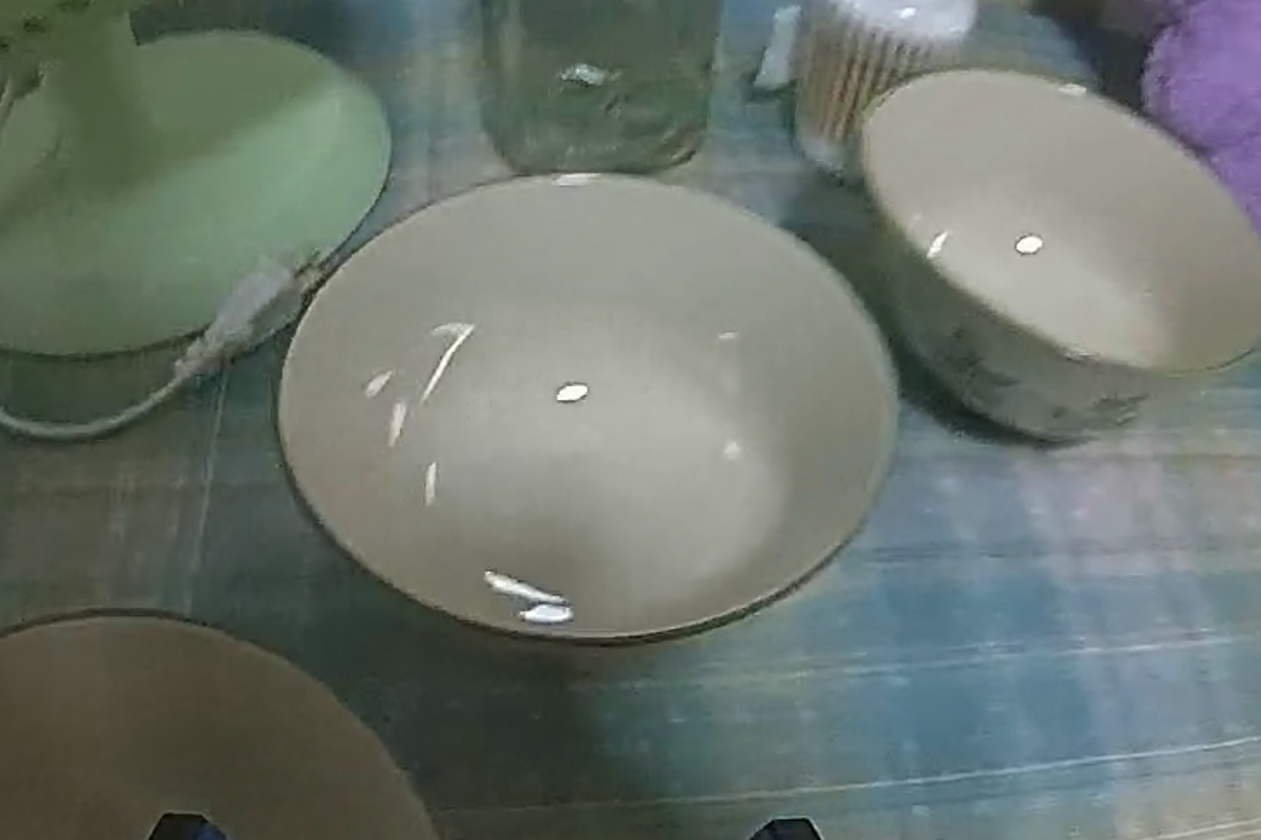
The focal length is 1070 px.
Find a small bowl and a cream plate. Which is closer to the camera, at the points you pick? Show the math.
Small bowl: at (572, 409), depth ≈ 25.9 cm
Cream plate: at (42, 754), depth ≈ 18.2 cm
Depths: 18.2 < 25.9
Closer to the camera: cream plate
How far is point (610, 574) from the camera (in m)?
0.260
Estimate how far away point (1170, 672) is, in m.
0.243
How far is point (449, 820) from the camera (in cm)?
23.7
